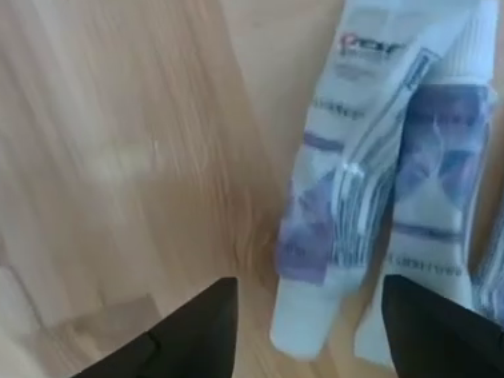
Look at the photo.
- How far should the fingers shift up or down, in the wrist frame, to be in line with the white tube at 450,111? Reply in plain English.
- The end-effector-frame vertical offset from the gripper line to the white tube at 450,111 comes out to 0.042 m up.
- How far in the gripper's pointing direction does the white tube at 450,111 lie beyond the fingertips? Reply in plain English.
- Only counting the approach direction, the white tube at 450,111 is forward of the fingertip plane by 0.010 m.
- Where's the white tube at 450,111 relative to the claw, left or right? Reply in plain English.
- To line up with the white tube at 450,111, the gripper must shift right.
